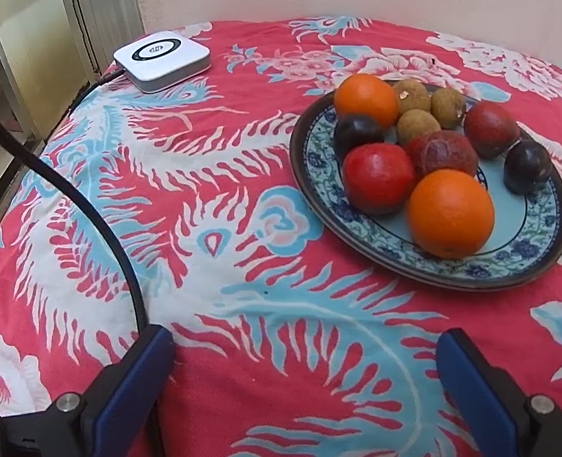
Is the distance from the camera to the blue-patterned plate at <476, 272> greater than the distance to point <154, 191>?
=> no
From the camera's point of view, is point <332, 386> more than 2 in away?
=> yes
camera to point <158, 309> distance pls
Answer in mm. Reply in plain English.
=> Point <158, 309> has a depth from the camera of 124 mm.
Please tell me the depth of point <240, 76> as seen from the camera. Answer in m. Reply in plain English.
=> In camera coordinates, point <240, 76> has a depth of 0.235 m.
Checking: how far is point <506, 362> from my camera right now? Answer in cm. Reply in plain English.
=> The camera is separated from point <506, 362> by 10.3 cm.
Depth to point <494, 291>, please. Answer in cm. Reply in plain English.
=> The distance from the camera to point <494, 291> is 12.0 cm.
